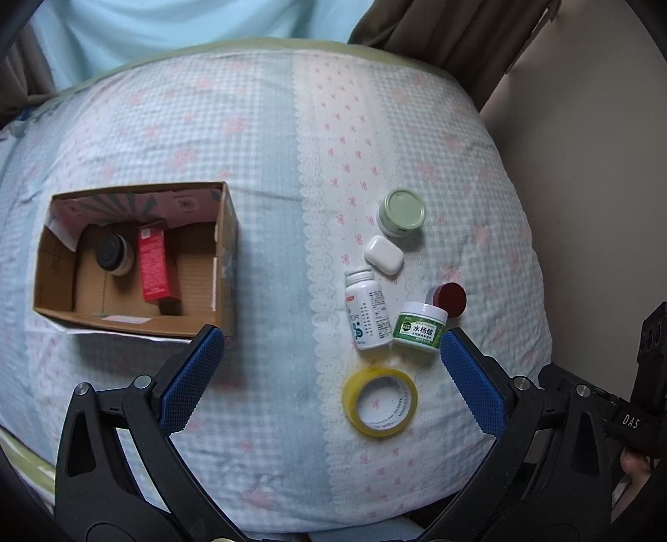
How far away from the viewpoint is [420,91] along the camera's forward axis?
1.665 ft

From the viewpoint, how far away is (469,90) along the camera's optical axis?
0.652 m

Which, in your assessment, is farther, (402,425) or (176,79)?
(176,79)

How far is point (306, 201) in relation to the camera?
379 millimetres

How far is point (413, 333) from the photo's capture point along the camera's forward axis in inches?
11.88

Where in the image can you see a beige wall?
(592, 167)

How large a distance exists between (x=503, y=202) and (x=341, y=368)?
47.6 centimetres

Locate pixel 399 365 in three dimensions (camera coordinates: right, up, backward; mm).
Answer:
(94, -158, -338)

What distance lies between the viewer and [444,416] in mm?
316

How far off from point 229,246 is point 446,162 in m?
0.427

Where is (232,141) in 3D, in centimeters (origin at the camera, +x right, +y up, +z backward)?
(-17.0, 19.3, -38.0)

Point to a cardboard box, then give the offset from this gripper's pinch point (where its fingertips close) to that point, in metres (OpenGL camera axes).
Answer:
(225, 234), offset (-0.117, 0.058, -0.130)

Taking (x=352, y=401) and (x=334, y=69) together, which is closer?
(x=352, y=401)

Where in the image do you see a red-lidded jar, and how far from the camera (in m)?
(449, 298), 0.345 m

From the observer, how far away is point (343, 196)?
1.285 ft

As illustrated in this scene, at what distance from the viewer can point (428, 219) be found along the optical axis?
1.355ft

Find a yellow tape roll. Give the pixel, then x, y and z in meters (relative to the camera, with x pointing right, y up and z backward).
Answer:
(380, 401), at (0.066, -0.207, -0.317)

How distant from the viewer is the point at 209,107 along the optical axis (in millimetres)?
390

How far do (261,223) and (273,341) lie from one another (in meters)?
0.166

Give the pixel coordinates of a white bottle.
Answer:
(367,309)

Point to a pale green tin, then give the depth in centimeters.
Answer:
(401, 212), 36.4 centimeters

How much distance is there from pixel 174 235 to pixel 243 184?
0.428ft

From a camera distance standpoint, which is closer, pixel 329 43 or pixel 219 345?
pixel 219 345
